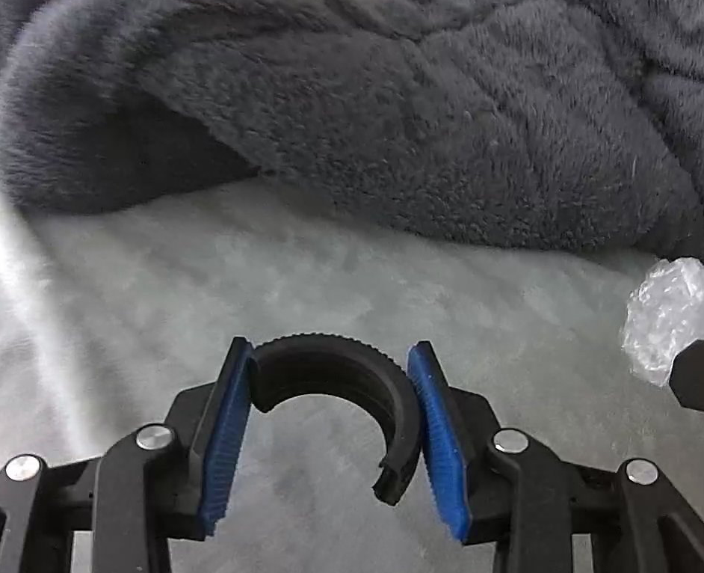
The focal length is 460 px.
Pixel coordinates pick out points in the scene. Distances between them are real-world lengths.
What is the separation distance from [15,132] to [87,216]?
6.1cm

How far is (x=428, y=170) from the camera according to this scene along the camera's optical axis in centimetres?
20.4

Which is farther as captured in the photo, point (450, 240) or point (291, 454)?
point (450, 240)

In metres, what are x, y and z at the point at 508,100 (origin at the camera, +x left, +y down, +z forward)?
(-0.086, -0.098, 0.224)

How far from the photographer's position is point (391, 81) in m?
0.194

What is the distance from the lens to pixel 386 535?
12.4cm

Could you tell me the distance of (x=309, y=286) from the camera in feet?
0.659

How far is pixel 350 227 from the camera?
0.772 feet

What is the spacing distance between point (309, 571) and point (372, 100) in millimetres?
178

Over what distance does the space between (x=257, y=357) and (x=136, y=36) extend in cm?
12.5

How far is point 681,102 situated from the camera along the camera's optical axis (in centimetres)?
24.6

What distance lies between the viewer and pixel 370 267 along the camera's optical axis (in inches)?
8.53

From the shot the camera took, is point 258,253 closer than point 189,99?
No

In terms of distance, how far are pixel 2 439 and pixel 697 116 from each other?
408 millimetres

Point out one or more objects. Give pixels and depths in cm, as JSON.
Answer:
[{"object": "bed", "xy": [305, 548], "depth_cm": 11.7}, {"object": "bubble wrap", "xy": [697, 320], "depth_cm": 9.6}, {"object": "big dark grey blanket", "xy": [409, 99], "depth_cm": 20.2}]

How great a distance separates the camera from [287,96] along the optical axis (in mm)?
168

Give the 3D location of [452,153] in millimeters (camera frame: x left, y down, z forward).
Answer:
(-48, -61, 205)

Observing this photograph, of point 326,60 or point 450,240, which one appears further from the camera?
point 450,240
